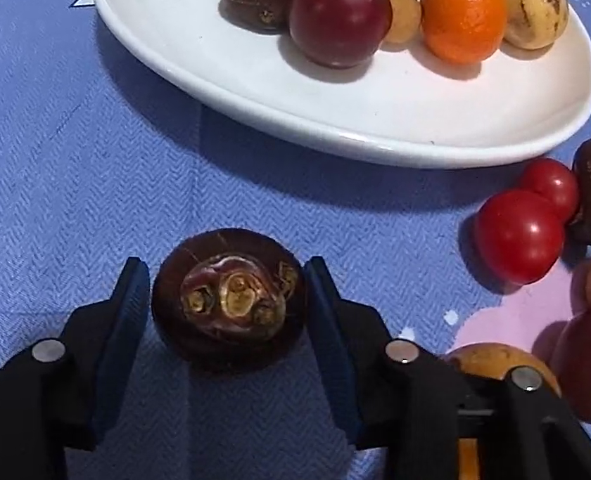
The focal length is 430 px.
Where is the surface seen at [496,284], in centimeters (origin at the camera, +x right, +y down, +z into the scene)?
(7.2, 1.8, 14.4)

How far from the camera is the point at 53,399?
67 millimetres

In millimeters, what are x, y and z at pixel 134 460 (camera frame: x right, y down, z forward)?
(-40, 63, 102)

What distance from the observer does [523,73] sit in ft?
0.61

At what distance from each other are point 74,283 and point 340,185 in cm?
9.5

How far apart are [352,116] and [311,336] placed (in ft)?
0.28

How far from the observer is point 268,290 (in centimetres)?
10.6

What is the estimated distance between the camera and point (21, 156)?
135 mm

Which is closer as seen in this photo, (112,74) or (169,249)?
(169,249)

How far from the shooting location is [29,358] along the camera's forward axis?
72 mm

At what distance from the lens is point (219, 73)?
0.15 m

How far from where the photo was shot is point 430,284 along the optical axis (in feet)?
0.46

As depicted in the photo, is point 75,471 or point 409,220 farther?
point 409,220

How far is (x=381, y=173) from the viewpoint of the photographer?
0.514 feet

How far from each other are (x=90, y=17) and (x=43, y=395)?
18.3 centimetres

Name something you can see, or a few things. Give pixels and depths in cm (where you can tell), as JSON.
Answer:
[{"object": "white oval plate", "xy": [202, 67]}, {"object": "red tomato", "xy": [519, 235], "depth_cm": 12.5}, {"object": "dark plum", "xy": [340, 17], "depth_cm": 13.8}, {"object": "dark brown water chestnut", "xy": [231, 302]}]

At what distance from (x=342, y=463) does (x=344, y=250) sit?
0.220ft

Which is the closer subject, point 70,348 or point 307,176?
point 70,348
